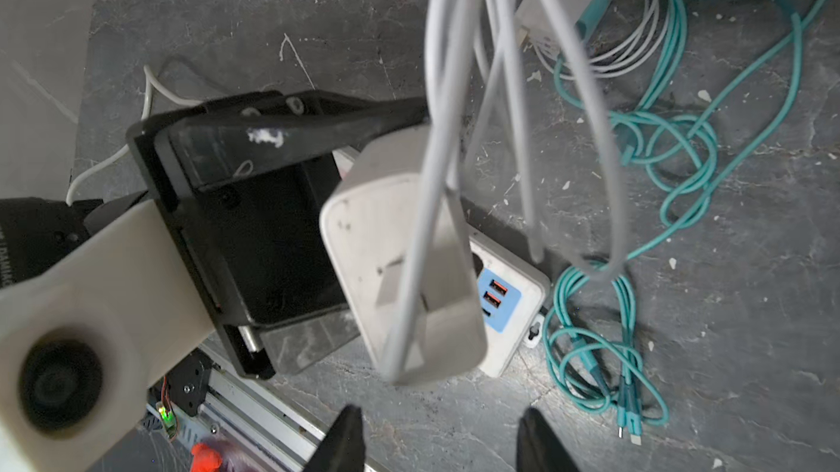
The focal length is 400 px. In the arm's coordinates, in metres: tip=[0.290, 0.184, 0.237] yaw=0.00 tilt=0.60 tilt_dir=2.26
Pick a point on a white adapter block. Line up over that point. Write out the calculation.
White adapter block: pixel (368, 211)
Where the gripper would land: (557, 262)
Error right in the picture ~ -0.006 m
Error up in the picture ~ 0.047 m
Picture right, in the arm's axes = (cos(yaw), sin(yaw)) = (cos(0.00), sin(0.00)) = (1.000, 0.000)
Picture up, in the arm's axes = (-sin(yaw), cos(yaw)) = (0.000, 1.000)
Move = error right * picture right + error up * picture up = -0.006 * (1.000, 0.000) + 0.047 * (0.000, 1.000) = (-0.006, 0.047) m
Target = tip + move = (0.290, 0.184) + (-0.006, 0.047) = (0.284, 0.231) m
Length of the move = sqrt((-0.006)**2 + 0.047**2) = 0.047 m
Lined up before moving (within 0.02 m)? 0.047 >= 0.02, so no
